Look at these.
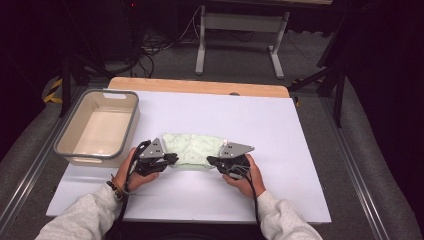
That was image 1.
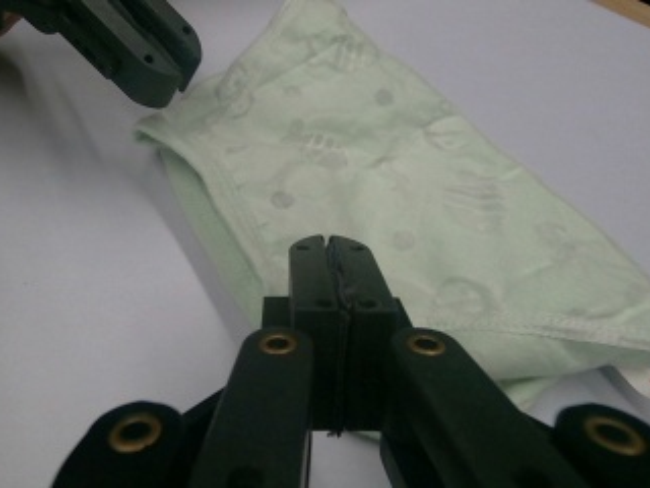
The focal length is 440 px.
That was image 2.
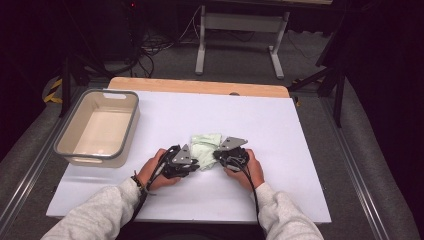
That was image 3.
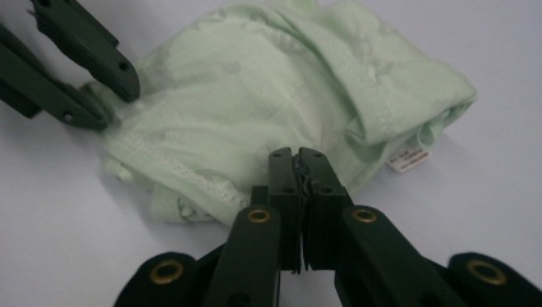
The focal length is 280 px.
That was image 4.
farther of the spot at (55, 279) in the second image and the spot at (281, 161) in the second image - the spot at (281, 161) in the second image
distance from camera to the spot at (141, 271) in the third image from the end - 6 in
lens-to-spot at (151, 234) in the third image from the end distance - 6 in
